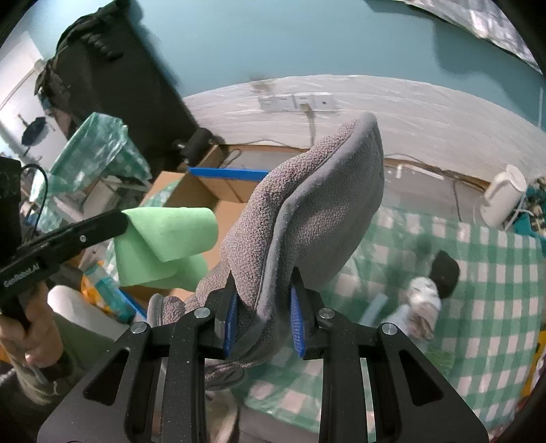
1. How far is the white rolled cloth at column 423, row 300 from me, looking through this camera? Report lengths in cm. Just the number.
20.6
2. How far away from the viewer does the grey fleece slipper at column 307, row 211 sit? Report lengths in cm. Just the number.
10.3
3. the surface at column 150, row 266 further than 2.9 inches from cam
Yes.
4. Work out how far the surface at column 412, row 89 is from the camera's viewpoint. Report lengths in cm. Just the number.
47.7
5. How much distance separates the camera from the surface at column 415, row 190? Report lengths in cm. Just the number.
71.3
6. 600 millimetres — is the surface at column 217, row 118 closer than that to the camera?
No.
